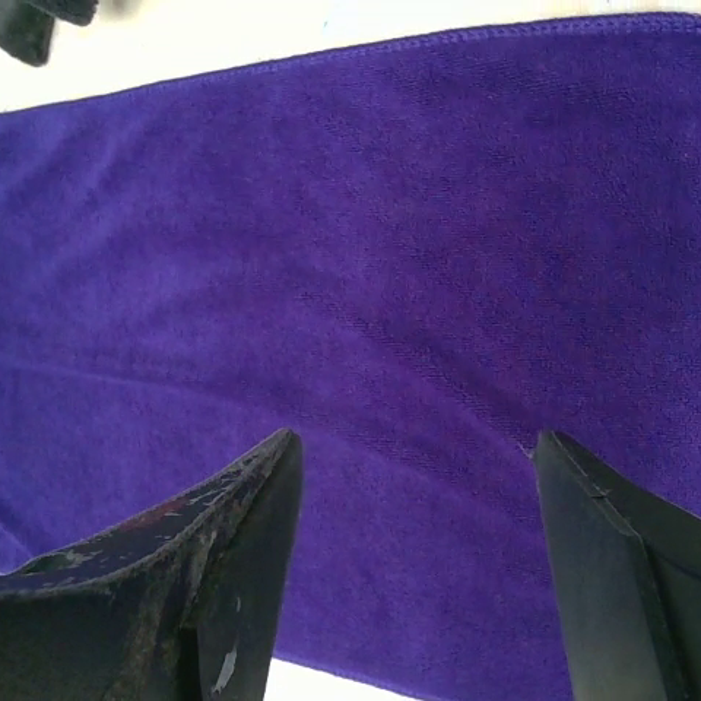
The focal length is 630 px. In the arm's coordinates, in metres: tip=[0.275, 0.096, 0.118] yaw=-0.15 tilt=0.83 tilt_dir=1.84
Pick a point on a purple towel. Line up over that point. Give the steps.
Purple towel: at (377, 247)
Spot straight below the gripper: (536, 376)
Gap right in the picture ≈ -0.067 m
Gap up in the picture ≈ 0.050 m
Picture right, in the arm's axes = (cos(yaw), sin(yaw)) = (cos(-0.15), sin(-0.15)) = (0.989, -0.149)
Picture up, in the arm's axes = (-sin(yaw), cos(yaw)) = (0.149, 0.989)
Move = gap right * picture right + gap up * picture up = -0.067 * (0.989, -0.149) + 0.050 * (0.149, 0.989) = (-0.059, 0.059) m
Goal = tip + move = (0.275, 0.096) + (-0.059, 0.059) = (0.216, 0.155) m
Distance to move = sqrt((-0.059)^2 + 0.059^2) = 0.083 m
Lined up before the move (within 0.02 m)? 0.083 >= 0.02, so no
